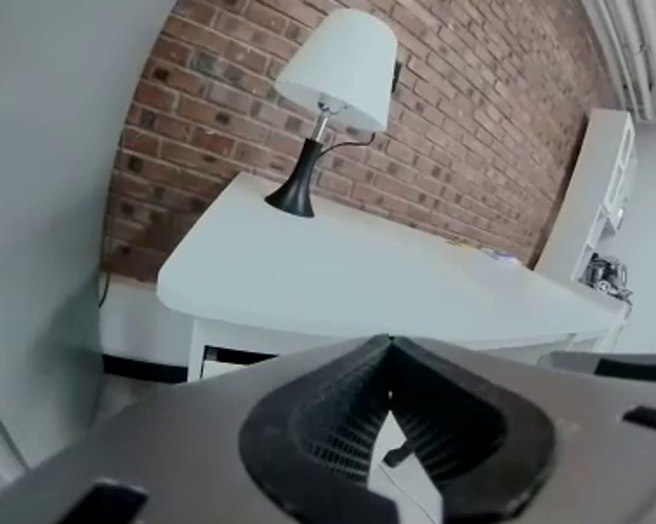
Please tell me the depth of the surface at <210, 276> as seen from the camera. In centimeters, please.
Depth: 20.7 centimeters.
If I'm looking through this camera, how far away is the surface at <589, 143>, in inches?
I'd estimate 41.5 inches.
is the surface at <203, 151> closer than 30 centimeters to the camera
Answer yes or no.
No.
